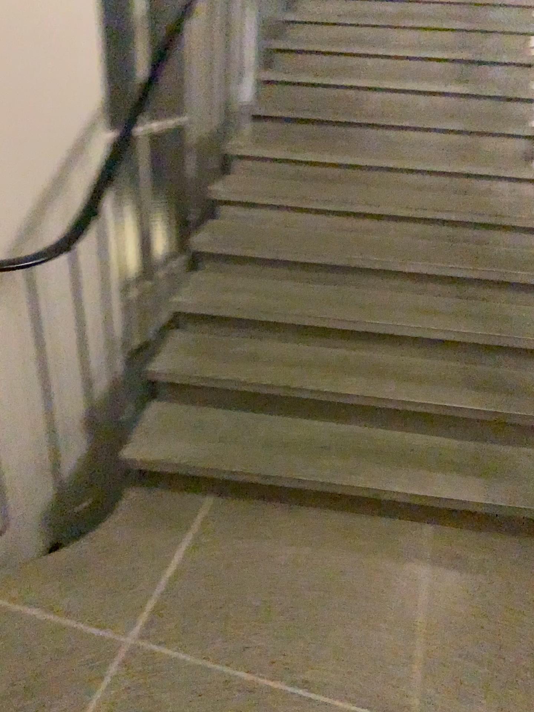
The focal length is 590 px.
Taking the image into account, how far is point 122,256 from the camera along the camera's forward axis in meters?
2.00

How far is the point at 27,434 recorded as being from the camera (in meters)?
2.14

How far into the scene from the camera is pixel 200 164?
3.70 meters

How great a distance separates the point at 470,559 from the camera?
1859 mm

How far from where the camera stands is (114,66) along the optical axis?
258 cm

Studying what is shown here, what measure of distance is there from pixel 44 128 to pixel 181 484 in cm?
129

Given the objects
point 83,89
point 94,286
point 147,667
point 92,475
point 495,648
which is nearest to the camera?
point 147,667

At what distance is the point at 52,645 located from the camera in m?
1.51

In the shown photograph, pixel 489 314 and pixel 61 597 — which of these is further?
pixel 489 314

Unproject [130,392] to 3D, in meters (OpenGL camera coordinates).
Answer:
(-0.61, -0.20, -2.68)

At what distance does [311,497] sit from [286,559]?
0.88 feet

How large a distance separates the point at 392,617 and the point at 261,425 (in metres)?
0.81

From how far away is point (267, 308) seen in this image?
2.45 metres

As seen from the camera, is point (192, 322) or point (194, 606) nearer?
point (194, 606)

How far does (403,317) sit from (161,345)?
977 mm

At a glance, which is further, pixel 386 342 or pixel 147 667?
pixel 386 342

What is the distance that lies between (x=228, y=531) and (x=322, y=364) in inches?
29.0

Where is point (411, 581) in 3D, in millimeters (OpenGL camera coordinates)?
(435, -695, -1765)

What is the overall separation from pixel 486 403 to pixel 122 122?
1.92m

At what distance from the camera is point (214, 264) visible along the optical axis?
2.64 metres

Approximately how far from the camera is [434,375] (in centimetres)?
228

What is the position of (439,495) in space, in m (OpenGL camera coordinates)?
(0.57, -0.48, -1.93)

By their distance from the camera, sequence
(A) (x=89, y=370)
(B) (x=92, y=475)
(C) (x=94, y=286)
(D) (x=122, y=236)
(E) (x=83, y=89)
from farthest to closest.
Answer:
1. (B) (x=92, y=475)
2. (A) (x=89, y=370)
3. (C) (x=94, y=286)
4. (E) (x=83, y=89)
5. (D) (x=122, y=236)
